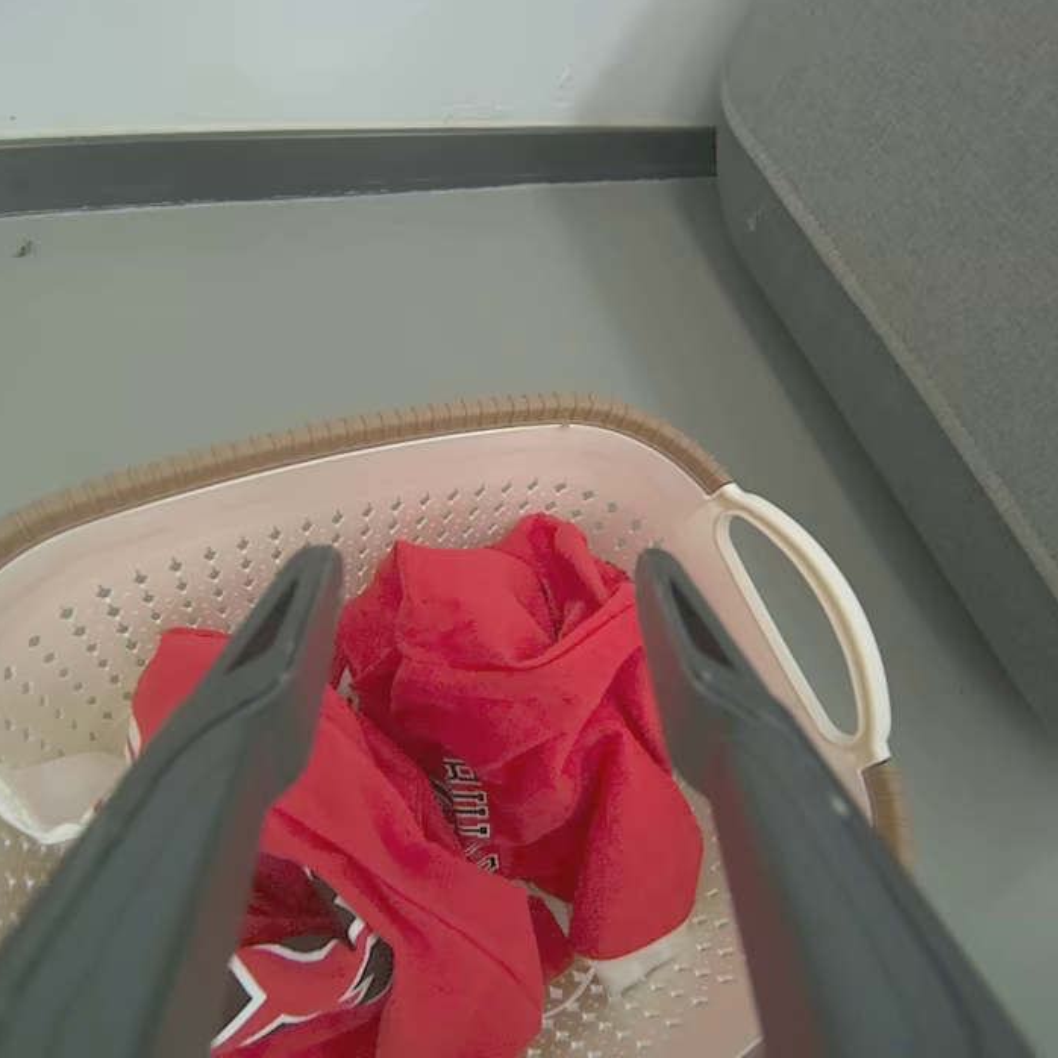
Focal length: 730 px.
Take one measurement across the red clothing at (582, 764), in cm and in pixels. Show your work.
Physical span: about 18.0 cm
Endpoints: (422, 547), (690, 909)
Span in pixels = sqrt((690 - 422)^2 + (909 - 547)^2) = 450 px
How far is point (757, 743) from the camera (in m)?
0.077
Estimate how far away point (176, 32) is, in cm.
39.4
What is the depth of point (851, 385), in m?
0.457
